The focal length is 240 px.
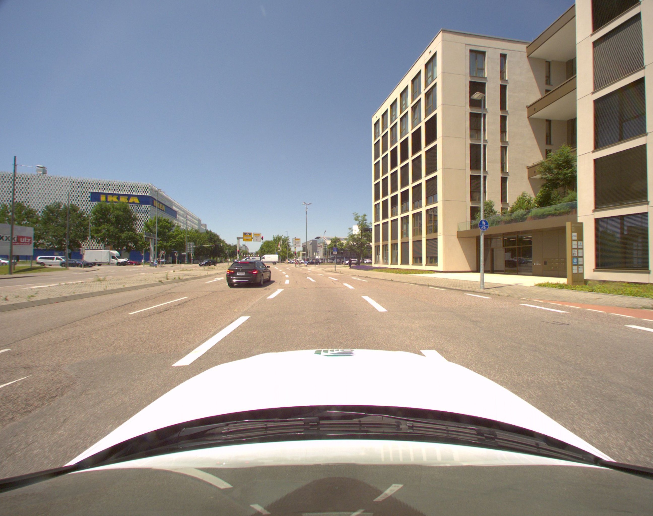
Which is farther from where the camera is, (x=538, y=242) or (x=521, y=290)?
(x=538, y=242)

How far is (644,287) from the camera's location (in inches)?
415

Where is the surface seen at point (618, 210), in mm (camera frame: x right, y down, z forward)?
(15987, -2538, 13576)

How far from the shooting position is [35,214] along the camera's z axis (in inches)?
2837

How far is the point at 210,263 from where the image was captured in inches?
2005

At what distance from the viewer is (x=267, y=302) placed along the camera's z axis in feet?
26.5

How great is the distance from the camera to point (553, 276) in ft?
63.6

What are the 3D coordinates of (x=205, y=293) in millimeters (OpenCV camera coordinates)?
(-5533, 1601, 10761)

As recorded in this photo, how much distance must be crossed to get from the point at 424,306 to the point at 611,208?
598 inches

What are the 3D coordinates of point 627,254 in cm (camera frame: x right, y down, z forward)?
(1646, -10, 1359)

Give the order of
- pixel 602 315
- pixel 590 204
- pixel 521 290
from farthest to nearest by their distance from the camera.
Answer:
pixel 590 204
pixel 521 290
pixel 602 315

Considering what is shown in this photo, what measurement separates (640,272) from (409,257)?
2053cm

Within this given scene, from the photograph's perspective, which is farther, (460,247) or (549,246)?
(460,247)

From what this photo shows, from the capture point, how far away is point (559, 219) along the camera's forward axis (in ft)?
58.1

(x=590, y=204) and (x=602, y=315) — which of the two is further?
(x=590, y=204)

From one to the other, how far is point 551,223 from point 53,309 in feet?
89.5

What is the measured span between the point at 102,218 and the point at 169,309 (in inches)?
3634

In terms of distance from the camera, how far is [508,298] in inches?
368

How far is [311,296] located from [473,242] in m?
24.2

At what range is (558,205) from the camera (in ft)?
61.1

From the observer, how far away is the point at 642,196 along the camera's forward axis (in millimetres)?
12834

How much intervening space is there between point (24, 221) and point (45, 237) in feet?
44.3

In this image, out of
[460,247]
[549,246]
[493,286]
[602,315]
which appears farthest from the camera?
[460,247]
